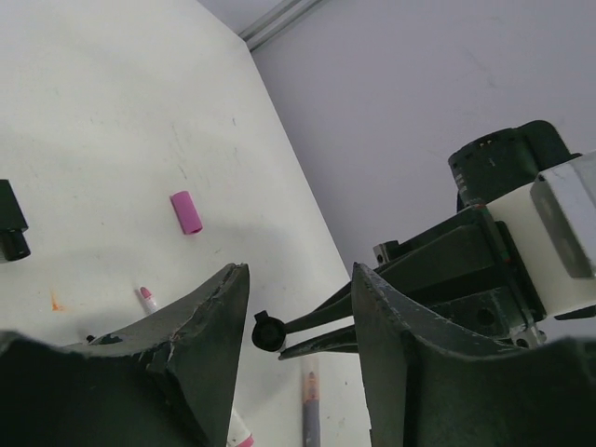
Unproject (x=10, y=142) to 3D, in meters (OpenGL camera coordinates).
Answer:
(-0.139, 0.041, -0.174)

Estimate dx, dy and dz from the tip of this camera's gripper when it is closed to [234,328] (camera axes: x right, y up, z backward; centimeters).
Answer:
(-2.2, -1.6, 2.8)

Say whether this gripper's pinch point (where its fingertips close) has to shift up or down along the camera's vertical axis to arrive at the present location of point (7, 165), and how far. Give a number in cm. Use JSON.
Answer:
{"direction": "up", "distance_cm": 4.7}

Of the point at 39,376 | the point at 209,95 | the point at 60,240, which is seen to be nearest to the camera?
the point at 39,376

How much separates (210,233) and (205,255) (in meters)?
0.024

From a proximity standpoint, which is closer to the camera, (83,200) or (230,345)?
(230,345)

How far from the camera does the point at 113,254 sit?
0.197m

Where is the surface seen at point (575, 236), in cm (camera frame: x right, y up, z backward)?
(9.9, -0.3, -12.9)

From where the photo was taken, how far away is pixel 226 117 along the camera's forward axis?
1.332ft

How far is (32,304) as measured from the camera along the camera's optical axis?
151mm

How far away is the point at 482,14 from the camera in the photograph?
0.499 meters

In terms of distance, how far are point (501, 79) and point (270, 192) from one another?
0.354 m

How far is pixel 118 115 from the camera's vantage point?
25.0cm

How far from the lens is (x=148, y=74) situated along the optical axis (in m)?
0.306

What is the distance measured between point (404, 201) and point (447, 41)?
23.6 centimetres

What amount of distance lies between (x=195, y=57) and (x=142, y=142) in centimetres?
19.1

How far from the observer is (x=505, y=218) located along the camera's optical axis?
17.3 cm

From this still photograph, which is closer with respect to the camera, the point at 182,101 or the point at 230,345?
the point at 230,345

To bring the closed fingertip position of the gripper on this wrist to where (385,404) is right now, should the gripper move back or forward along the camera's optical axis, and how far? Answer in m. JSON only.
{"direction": "back", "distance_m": 0.060}

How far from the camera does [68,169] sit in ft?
0.644

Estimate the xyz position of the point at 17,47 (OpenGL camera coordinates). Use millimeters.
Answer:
(-157, 100, -202)

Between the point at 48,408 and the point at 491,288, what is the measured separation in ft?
0.568

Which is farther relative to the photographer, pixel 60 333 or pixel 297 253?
pixel 297 253

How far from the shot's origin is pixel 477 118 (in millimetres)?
502

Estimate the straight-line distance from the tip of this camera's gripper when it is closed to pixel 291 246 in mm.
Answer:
257

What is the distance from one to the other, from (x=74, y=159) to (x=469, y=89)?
1.638ft

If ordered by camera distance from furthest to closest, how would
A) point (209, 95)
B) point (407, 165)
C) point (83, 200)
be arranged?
point (407, 165) → point (209, 95) → point (83, 200)
